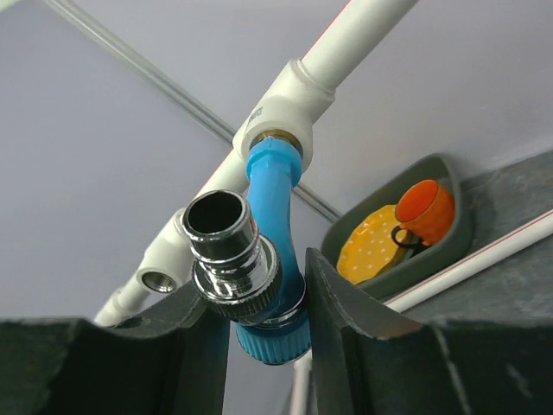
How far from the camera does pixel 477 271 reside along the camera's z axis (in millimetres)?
480

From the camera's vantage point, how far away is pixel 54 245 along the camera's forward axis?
2.056 feet

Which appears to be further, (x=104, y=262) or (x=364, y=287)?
(x=104, y=262)

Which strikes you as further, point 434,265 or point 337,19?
point 434,265

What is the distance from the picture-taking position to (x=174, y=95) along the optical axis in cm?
80.4

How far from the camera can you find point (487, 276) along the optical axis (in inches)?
18.40

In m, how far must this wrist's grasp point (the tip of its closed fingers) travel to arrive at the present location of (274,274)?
0.062

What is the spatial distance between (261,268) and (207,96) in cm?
78.0

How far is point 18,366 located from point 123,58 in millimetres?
889

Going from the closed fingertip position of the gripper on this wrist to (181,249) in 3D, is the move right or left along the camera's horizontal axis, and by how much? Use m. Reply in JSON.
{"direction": "left", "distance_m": 0.075}

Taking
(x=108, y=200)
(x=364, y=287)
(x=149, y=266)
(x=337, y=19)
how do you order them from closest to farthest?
(x=337, y=19) → (x=149, y=266) → (x=364, y=287) → (x=108, y=200)

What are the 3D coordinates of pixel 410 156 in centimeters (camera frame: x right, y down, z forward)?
(27.6, -10.4, 68.2)

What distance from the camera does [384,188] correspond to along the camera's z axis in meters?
0.740

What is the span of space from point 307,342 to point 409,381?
0.250 ft

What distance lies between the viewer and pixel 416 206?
1.837ft

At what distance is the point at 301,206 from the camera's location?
0.913m

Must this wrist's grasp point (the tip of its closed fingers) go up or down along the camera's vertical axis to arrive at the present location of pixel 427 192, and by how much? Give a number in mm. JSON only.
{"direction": "up", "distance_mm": 47}

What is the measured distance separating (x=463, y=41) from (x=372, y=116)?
0.196 m

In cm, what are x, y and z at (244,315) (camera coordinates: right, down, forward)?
(-0.8, 2.7, 8.6)

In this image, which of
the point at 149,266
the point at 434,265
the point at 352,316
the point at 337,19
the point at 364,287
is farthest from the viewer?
the point at 364,287

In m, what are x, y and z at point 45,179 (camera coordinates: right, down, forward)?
(-0.450, -0.056, 0.654)

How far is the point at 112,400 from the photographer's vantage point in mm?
45

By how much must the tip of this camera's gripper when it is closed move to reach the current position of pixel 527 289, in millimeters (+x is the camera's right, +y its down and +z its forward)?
(313, 79, 262)

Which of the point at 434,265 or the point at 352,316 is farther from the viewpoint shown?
the point at 434,265

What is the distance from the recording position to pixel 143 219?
2.353 ft

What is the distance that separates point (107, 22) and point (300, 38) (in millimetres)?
465

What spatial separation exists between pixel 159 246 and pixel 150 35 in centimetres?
62.8
